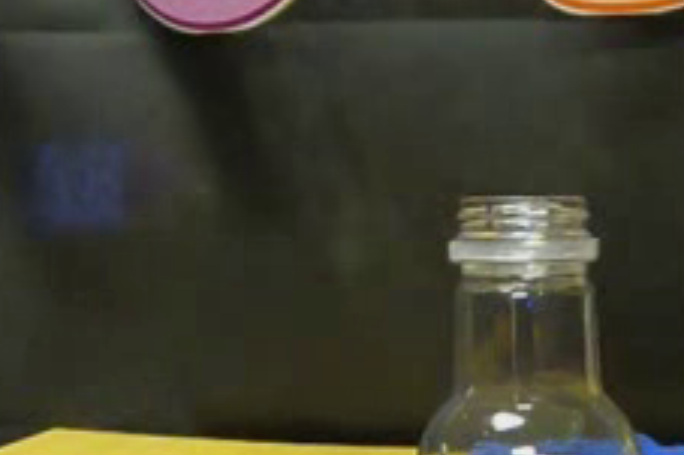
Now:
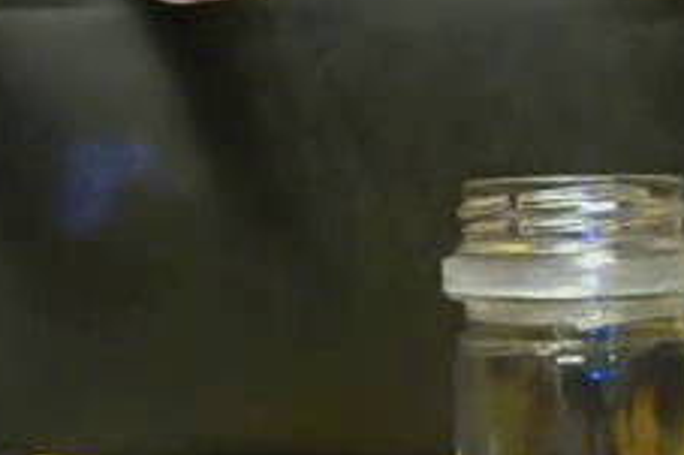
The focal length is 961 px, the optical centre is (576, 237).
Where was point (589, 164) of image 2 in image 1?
[537, 179]
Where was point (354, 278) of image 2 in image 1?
[343, 274]
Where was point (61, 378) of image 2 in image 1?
[83, 360]
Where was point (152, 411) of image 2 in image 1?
[164, 388]
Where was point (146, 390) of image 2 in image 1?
[158, 366]
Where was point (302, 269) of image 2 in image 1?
[297, 262]
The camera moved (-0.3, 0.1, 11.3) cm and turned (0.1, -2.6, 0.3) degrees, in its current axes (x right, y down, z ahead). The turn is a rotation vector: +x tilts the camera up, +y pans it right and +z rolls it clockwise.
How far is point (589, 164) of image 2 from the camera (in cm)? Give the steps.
Same point in image 1: (537, 179)
Lens distortion: too large to triangulate
Estimated depth ≈ 54.9 cm
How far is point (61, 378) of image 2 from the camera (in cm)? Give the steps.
Same point in image 1: (83, 360)
Lens distortion: too large to triangulate
Estimated depth ≈ 60.7 cm
